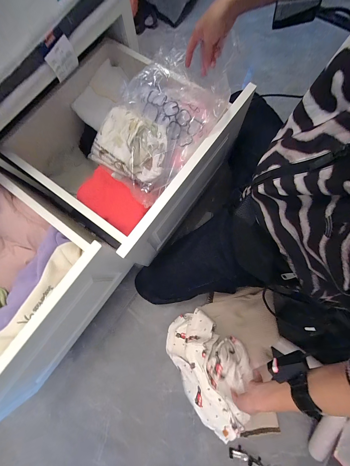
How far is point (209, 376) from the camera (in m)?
0.520
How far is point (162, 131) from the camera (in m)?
0.410
